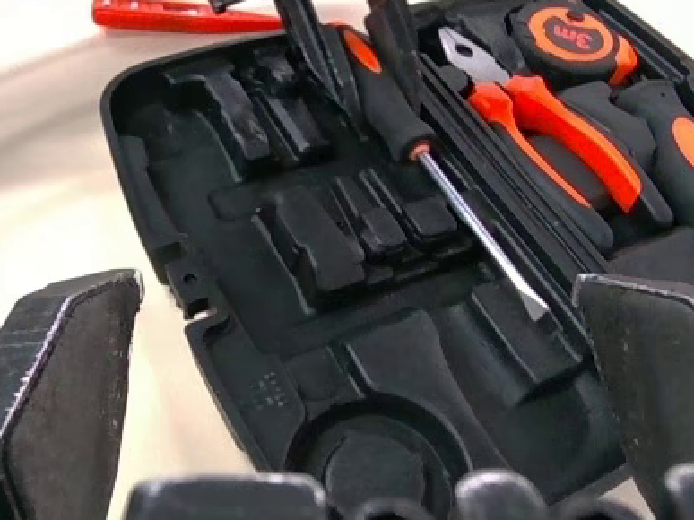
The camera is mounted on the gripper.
How much distance separates the camera from the spot at pixel 422,174?
Approx. 304 millimeters.
What distance is the spot at pixel 90,147 from the camera at?
Approx. 322 millimeters.
Could you figure out which of the spot at pixel 425,79 and the spot at pixel 280,452 is farther away?
The spot at pixel 425,79.
distance the spot at pixel 409,468 and the spot at pixel 138,196
Approx. 145 millimeters.
Quick sanity check: the spot at pixel 409,468 more than 100 millimeters out from the camera? Answer yes or no.
Yes.
Based on this photo, what's the distance between the spot at pixel 422,174 and the spot at pixel 598,90?
Approx. 111 millimeters.
What's the z-distance of the spot at pixel 138,196 from the camera?
Approx. 275 millimeters.
please estimate depth for the spot at pixel 598,90
Approx. 351 millimeters.
